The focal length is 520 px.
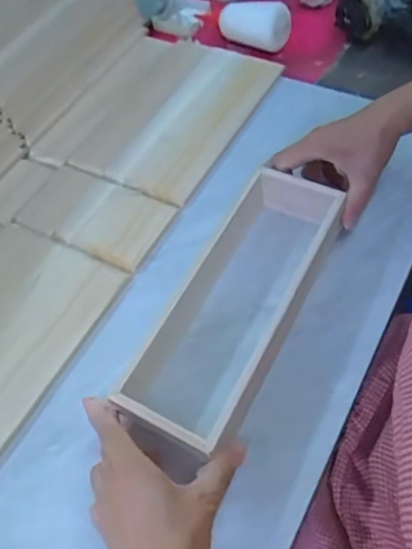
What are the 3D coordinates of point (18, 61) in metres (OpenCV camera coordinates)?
(-0.219, -0.250, 0.617)

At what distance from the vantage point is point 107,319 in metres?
0.523

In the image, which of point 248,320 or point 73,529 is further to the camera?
point 248,320

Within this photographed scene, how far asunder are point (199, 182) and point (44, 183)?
191 millimetres

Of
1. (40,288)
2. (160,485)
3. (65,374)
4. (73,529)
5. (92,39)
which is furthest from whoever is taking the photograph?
(92,39)

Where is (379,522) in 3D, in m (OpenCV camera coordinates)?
(0.148, 0.211, 0.440)

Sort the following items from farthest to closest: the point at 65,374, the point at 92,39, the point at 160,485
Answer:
the point at 92,39 → the point at 65,374 → the point at 160,485

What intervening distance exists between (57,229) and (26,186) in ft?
0.271

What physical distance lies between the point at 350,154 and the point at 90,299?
0.979 feet

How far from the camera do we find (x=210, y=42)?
2.578 feet

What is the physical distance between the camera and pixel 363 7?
0.683 metres

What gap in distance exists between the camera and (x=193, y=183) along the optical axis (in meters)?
0.608

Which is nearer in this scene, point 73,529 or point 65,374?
point 73,529

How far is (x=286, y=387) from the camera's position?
0.474m

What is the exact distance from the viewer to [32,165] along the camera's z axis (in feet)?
2.168

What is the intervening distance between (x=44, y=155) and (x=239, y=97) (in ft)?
0.863

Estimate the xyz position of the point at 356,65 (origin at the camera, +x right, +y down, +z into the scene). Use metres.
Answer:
(0.211, -0.292, 0.713)

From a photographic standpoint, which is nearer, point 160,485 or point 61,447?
point 160,485

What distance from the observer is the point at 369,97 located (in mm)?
677

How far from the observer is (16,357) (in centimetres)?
51.3

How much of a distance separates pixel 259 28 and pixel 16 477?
0.647 m

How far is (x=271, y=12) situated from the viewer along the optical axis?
2.375ft

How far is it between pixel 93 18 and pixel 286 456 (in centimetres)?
59.9
